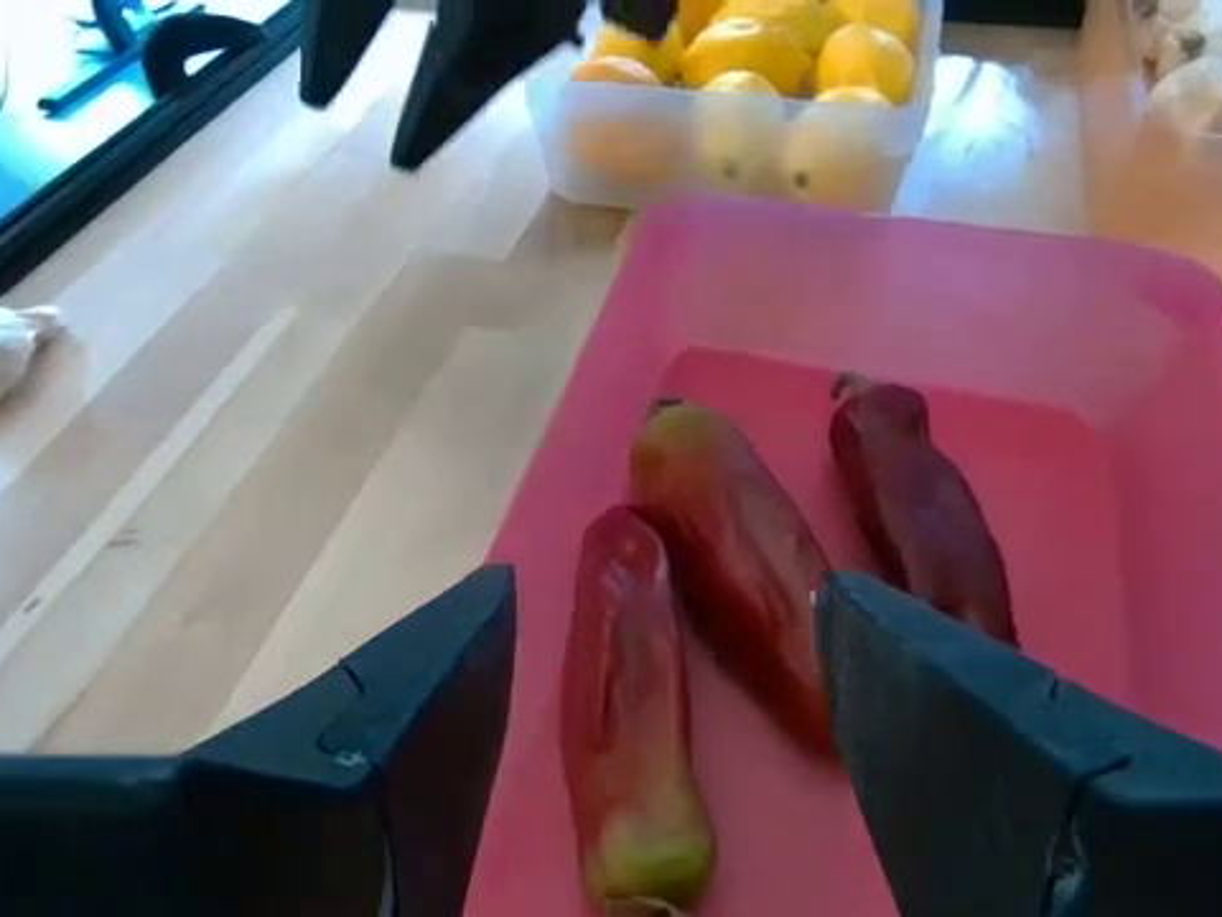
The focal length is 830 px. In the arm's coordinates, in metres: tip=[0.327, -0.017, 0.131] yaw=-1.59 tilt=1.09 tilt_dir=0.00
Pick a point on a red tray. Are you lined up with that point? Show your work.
Red tray: at (1060, 340)
Spot straight below the gripper: (639, 874)
Gap right in the image ≈ 0.163 m
Gap up in the image ≈ 0.175 m
Image right, in the arm's axes = (cos(yaw), sin(yaw)) = (cos(-1.59), sin(-1.59)) = (-0.019, -1.000)
Image up, in the arm's axes = (-sin(yaw), cos(yaw)) = (1.000, -0.019)
Move = gap right · image right + gap up · image up = 0.163 · (-0.019, -1.000) + 0.175 · (1.000, -0.019) = (0.172, -0.166) m
Goal = tip + move = (0.327, -0.017) + (0.172, -0.166) = (0.499, -0.183) m
Distance to move = √(0.172² + (-0.166)²) = 0.239 m
Lined up (within 0.02 m)? 0.239 ≥ 0.02, so no
